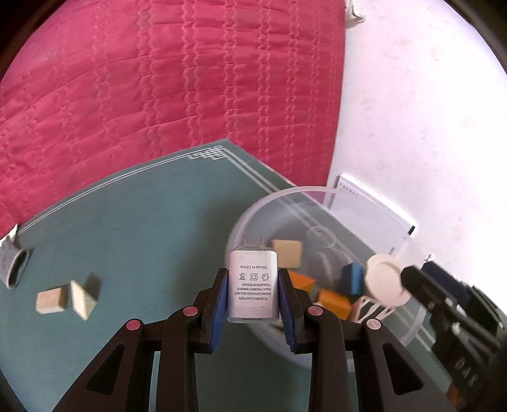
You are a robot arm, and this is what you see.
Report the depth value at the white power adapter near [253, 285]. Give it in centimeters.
10.7 centimeters

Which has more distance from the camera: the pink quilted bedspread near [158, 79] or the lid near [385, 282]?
The pink quilted bedspread

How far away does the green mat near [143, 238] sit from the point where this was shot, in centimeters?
22.9 centimeters

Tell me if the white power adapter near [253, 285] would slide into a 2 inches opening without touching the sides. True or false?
True

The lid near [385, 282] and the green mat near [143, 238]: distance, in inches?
11.6 inches

